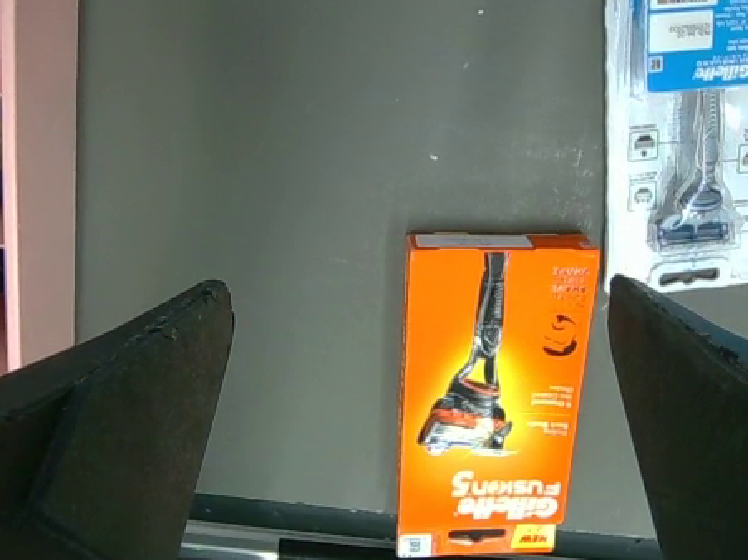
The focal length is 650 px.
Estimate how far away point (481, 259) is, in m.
0.33
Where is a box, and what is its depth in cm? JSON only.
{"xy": [498, 305], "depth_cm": 34.0}
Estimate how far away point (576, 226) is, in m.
0.35
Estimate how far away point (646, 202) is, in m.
0.35
